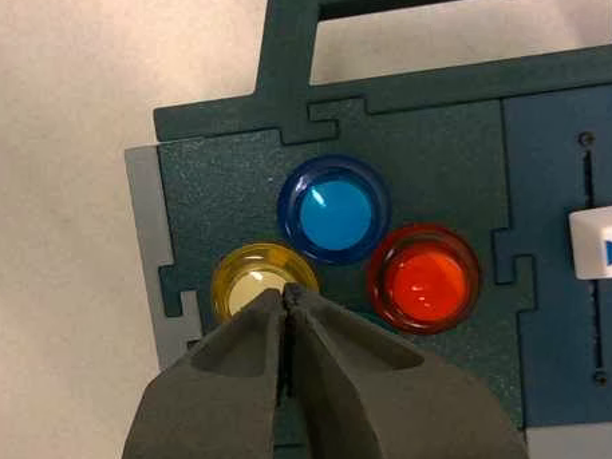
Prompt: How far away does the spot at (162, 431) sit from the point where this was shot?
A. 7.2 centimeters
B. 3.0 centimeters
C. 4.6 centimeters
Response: A

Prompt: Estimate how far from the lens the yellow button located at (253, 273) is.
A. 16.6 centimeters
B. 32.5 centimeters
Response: A

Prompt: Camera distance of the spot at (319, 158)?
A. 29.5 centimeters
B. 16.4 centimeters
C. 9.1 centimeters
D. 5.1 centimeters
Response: B

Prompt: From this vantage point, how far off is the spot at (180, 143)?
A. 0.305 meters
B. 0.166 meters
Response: B

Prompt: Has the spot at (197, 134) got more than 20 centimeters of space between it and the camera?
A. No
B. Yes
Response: A

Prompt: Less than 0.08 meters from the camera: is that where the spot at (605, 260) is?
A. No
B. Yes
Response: A

